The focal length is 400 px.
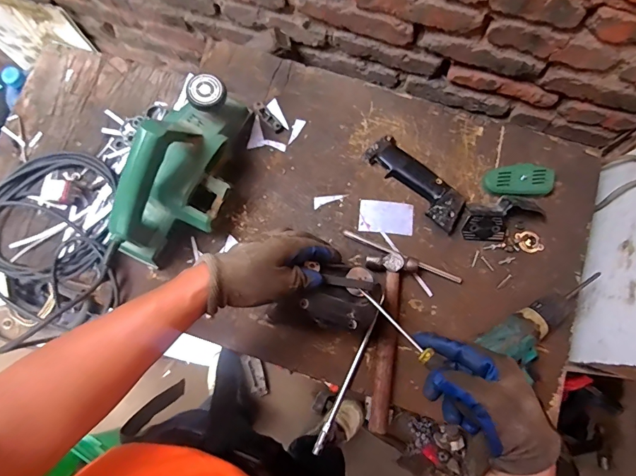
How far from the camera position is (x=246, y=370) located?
1328mm

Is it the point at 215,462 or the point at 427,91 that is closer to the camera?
the point at 215,462

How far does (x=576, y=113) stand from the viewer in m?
0.821

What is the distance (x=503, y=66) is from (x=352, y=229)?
462 mm

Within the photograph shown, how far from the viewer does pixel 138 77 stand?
70.0cm

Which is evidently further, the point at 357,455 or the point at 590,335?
the point at 357,455

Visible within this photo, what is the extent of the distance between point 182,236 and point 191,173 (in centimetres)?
10.2

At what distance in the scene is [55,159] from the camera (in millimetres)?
650

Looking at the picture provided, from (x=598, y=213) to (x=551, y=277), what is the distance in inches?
7.17

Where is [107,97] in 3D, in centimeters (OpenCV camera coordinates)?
(-34.9, -23.3, 68.9)

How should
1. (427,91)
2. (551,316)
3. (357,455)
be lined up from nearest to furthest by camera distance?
(551,316)
(427,91)
(357,455)

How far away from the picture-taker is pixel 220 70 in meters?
0.682

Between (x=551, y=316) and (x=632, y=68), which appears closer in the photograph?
(x=551, y=316)

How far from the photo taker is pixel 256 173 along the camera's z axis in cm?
64.1

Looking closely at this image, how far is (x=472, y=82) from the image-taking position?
0.820 m

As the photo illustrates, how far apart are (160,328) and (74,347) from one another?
70 millimetres

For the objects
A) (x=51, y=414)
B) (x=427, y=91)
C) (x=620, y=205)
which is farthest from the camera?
(x=427, y=91)

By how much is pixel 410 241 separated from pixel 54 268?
532mm

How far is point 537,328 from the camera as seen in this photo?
1.694 feet

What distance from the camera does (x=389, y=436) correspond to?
4.197 feet

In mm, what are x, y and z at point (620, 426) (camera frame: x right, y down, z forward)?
(963, 600, 1228)

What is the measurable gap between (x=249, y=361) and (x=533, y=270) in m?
0.998

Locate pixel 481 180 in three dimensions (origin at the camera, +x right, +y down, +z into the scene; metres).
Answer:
(0.259, -0.091, 0.626)
